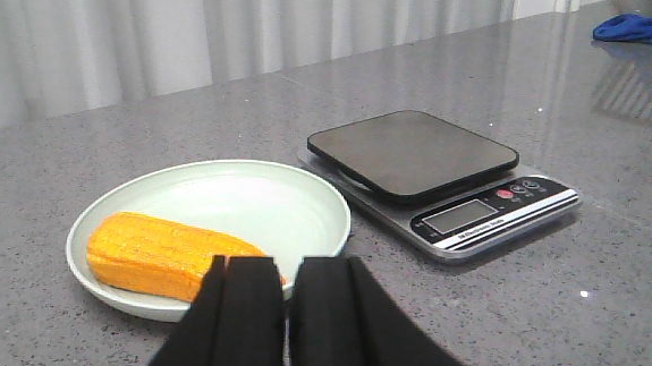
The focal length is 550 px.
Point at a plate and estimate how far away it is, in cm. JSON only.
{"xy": [274, 205], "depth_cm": 45.6}
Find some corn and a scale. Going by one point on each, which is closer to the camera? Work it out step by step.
Corn: at (138, 253), depth ~ 35.1 cm
Scale: at (446, 186), depth ~ 41.8 cm
Compare the depths: 35.1 < 41.8
Closer to the camera: corn
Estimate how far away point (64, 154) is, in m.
0.60
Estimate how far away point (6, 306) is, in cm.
36.8
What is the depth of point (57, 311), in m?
0.36
